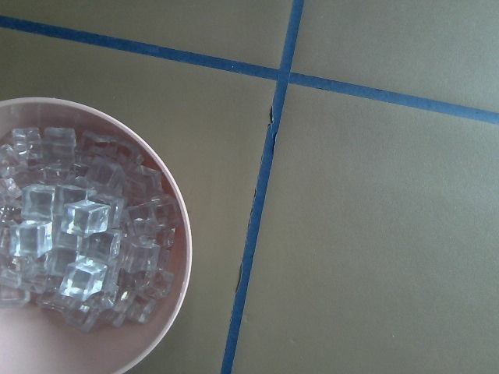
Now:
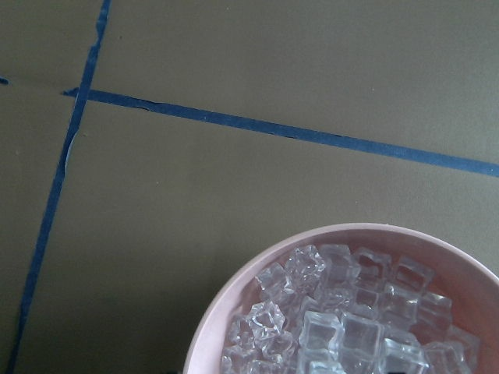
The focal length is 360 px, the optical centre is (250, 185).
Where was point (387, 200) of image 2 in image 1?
[137, 94]
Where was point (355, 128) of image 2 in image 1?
[109, 27]
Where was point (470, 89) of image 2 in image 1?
out of view
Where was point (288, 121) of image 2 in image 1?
[46, 19]
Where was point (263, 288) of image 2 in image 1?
out of view
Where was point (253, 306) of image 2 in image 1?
out of view
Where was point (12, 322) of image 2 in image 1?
out of view
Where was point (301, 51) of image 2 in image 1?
out of view
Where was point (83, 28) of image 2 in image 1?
out of view
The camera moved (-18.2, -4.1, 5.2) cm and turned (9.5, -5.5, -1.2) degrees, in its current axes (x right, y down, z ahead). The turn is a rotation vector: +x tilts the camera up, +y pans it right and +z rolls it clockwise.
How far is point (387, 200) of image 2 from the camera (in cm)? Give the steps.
Same point in image 1: (137, 94)
Lens distortion: small
Corrected for the turn = (137, 94) rotated by (-9.5, 5.5, 1.2) degrees = (178, 155)
Shift in x = 178 - 387 = -209 px
Pixels from centre = 178 - 250 = -72 px
Depth = (focal length * move right - pixels from centre * move ahead) / shift = (360 * (-18.2) - (-72) * 5.2) / (-209) = (-6552 - (-374.4)) / (-209) = -6177.6 / (-209) = 29.6 cm
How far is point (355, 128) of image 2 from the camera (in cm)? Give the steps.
Same point in image 1: (109, 27)
Lens distortion: small
Corrected for the turn = (109, 27) rotated by (-9.5, 5.5, 1.2) degrees = (157, 95)
Shift in x = 157 - 355 = -198 px
Pixels from centre = 157 - 250 = -93 px
Depth = (focal length * move right - pixels from centre * move ahead) / shift = (360 * (-18.2) - (-93) * 5.2) / (-198) = (-6552 - (-483.6)) / (-198) = -6068.4 / (-198) = 30.6 cm
